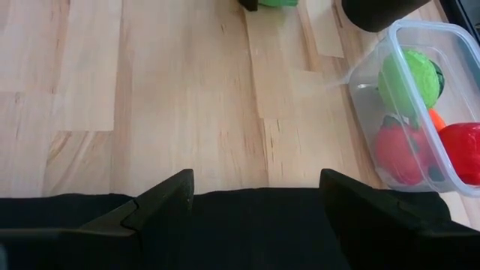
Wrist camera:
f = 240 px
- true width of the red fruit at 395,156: 0.057 m.
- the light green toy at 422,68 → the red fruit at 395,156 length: 0.087 m.
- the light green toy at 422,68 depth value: 0.228 m.
